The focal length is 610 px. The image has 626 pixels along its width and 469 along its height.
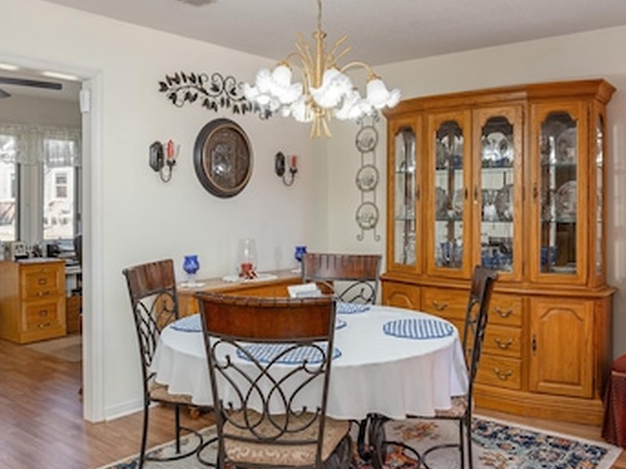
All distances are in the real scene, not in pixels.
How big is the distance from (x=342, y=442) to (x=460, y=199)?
2.26 metres

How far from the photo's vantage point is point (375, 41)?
4.32 meters

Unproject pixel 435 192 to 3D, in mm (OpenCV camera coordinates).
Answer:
(879, -306, 4383)

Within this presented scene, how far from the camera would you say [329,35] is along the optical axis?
413 cm

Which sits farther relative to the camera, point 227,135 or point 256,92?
point 227,135

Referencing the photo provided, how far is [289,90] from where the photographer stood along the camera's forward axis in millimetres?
2650

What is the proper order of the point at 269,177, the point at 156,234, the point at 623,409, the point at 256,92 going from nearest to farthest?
1. the point at 256,92
2. the point at 623,409
3. the point at 156,234
4. the point at 269,177

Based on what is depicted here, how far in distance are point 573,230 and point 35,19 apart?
3.51 metres

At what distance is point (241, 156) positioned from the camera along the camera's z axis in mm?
4765

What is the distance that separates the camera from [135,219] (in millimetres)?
4075

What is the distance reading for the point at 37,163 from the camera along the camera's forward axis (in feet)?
22.1

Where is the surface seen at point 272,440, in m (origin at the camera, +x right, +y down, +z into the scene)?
(-0.14, 0.74, 2.23)

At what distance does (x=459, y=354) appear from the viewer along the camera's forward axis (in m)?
2.67

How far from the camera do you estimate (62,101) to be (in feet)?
22.9

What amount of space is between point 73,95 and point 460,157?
446cm

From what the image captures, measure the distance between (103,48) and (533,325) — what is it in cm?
325

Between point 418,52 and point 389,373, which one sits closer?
point 389,373

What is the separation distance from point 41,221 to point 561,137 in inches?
217

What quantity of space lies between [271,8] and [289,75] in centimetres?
115

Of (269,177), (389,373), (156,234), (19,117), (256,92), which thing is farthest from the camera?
(19,117)

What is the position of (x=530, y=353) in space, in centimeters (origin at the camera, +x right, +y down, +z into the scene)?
(138, 75, 392)

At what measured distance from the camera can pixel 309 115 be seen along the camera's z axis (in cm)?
288

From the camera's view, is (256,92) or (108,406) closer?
(256,92)
